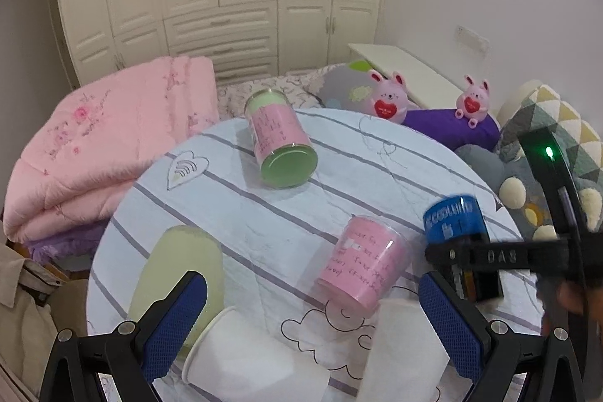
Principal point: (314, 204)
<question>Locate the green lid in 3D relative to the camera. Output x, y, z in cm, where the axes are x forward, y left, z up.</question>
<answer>(28.3, 2.4, 3.5)</answer>
